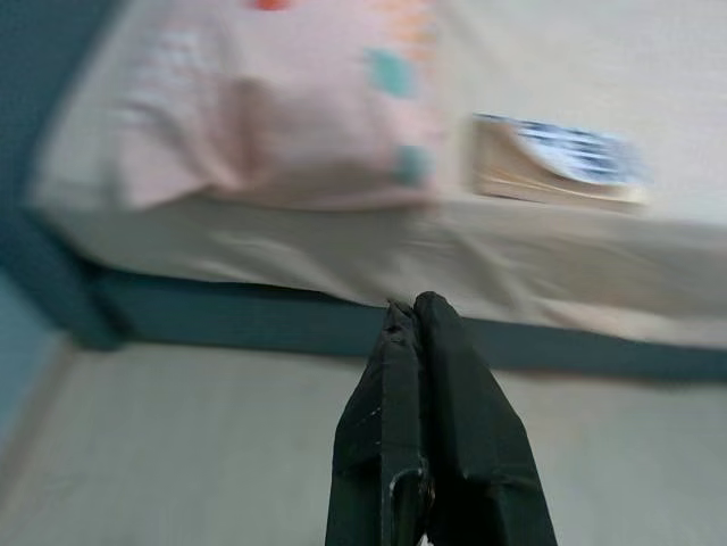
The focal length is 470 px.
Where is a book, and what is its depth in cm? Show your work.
Pixel: (539, 162)
Edges: (475, 153), (644, 176)
Apparent size = sqrt((644 - 475)^2 + (176 - 153)^2) = 171 px
Physical size: about 17.0 cm
Distance = focal length * physical size / apparent size = 470 * 17.0 / 171 = 46.7 cm
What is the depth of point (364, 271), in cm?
51.6
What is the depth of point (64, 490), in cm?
73.3
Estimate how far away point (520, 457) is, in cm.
6.3
